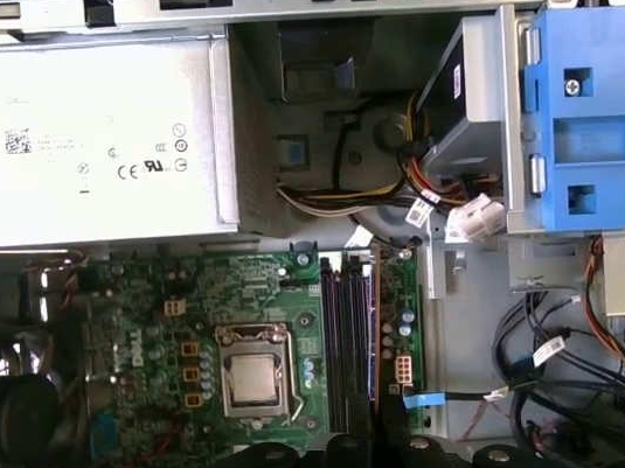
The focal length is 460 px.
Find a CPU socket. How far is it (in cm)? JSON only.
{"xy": [256, 353], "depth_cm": 32.5}
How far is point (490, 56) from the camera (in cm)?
17.8
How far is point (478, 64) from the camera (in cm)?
17.9
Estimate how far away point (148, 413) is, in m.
0.332
